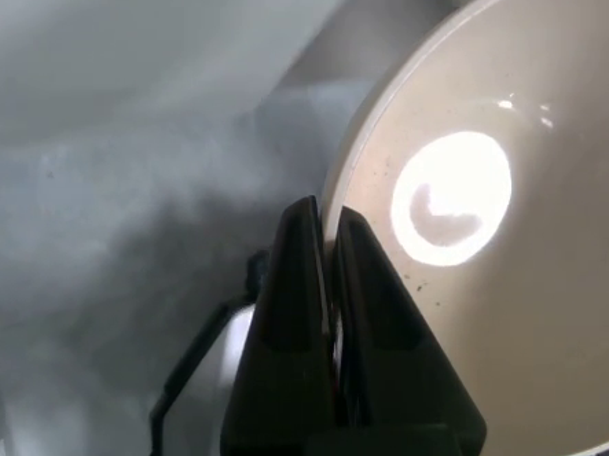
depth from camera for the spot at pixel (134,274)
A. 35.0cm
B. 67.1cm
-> B
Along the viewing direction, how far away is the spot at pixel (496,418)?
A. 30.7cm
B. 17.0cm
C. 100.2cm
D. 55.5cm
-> B
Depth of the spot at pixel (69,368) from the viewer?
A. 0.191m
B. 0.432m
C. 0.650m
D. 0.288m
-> C
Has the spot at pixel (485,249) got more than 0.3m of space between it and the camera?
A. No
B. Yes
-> A
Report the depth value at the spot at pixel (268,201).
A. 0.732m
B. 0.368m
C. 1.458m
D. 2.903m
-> A
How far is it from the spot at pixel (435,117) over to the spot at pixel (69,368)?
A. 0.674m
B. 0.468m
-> A
